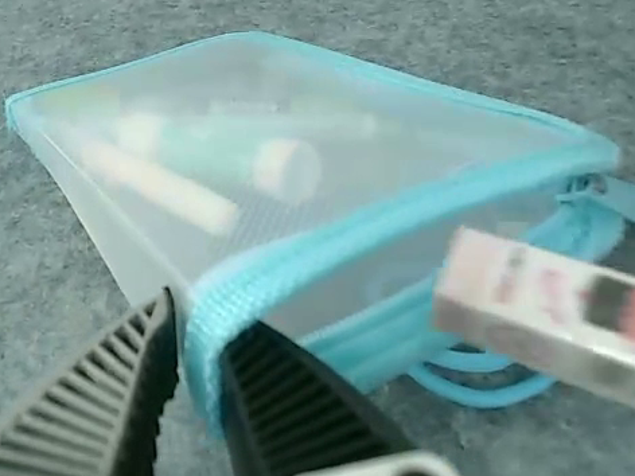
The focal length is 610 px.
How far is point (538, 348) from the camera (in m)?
0.105
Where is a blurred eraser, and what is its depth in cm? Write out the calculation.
Position in the image: (560, 311)
Endpoints: (549, 374), (581, 261)
Size in the image = √((581 − 549)² + (374 − 261)²) = 117 px
Actual size ≈ 2.0 cm
Depth = focal length × actual size ÷ size in the image = 610 × 2.0 ÷ 117 = 10.4 cm
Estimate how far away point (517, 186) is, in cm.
12.8
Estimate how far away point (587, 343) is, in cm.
10.0
